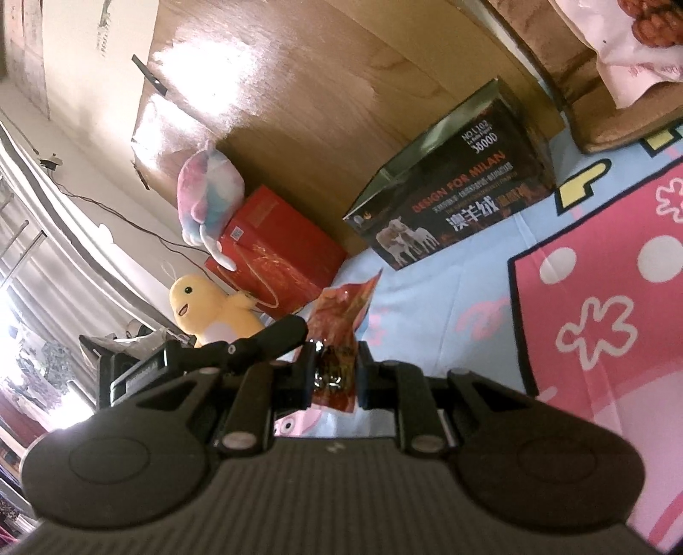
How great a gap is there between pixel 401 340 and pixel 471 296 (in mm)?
66

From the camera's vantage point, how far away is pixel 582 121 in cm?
19.3

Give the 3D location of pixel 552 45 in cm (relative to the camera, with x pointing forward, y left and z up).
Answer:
(19.0, -21.3, 22.1)

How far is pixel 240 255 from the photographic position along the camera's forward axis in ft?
1.72

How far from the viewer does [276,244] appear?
49.8cm

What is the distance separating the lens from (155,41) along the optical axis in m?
0.37

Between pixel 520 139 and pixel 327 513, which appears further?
pixel 520 139

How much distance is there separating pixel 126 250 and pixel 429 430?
0.98 metres

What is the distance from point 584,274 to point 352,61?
32.3 centimetres

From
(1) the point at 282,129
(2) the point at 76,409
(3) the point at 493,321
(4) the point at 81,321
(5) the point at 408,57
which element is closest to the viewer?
(3) the point at 493,321

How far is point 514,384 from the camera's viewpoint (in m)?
0.13

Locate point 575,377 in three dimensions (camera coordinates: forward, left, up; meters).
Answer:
(0.102, -0.105, -0.045)

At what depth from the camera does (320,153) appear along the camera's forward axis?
1.453 ft

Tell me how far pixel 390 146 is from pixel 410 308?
0.23 meters

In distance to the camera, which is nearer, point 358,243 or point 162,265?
point 358,243

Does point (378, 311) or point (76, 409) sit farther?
point (76, 409)

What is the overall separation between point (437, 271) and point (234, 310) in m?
0.44

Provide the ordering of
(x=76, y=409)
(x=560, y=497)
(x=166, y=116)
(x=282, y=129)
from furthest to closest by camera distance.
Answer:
(x=76, y=409), (x=166, y=116), (x=282, y=129), (x=560, y=497)

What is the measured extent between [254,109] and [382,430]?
446 millimetres

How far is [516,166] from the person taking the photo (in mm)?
196

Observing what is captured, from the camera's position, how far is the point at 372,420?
0.20 meters

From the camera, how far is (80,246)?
940 millimetres

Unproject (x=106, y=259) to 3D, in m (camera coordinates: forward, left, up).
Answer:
(0.970, 0.841, 0.054)
